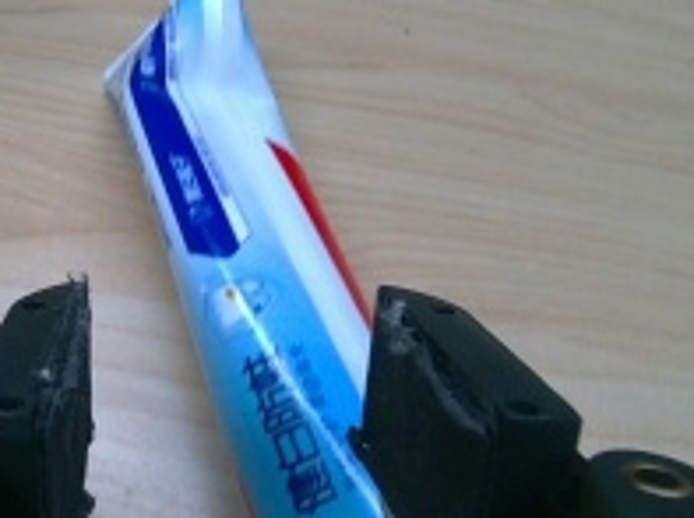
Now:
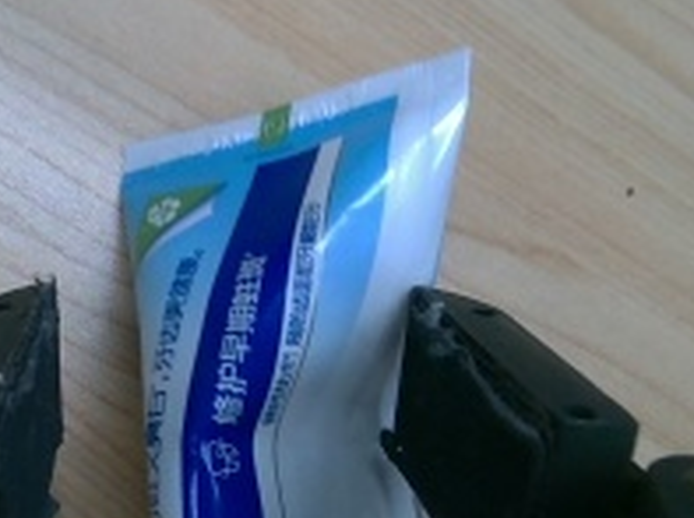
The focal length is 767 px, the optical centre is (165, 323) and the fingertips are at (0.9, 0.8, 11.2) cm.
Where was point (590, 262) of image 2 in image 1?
[392, 63]
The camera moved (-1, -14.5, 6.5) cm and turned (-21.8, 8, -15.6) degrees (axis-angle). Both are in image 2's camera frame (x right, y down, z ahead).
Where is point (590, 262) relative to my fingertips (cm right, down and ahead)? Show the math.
In image 1: (392, 63)
Lens distortion: small
With the camera's turn undone = (392, 63) rotated by (21.8, -8, 15.6) degrees = (430, -230)
Disparity in y = -230 - 262 = -492 px
Pixels from centre = -230 - 323 = -553 px
Depth = (focal length × move down - pixels from centre × move ahead) / disparity = (767 × (-14.5) - (-553) × 6.5) / (-492) = (-11121.5 - (-3594.5)) / (-492) = -7527 / (-492) = 15.3 cm
Right of the camera = (x - centre x) × depth / focal length = (590 - 165) × 15.3 / 767 = 8.5 cm
Down from the camera = (y - centre y) × depth / focal length = (262 - 323) × 15.3 / 767 = -1.2 cm
Offset = (right, down, depth) - fingertips = (8.5, -1.2, 15.3) - (0.9, 0.8, 11.2) = (7.6, -2.0, 4.1) cm
Between the fingers? no
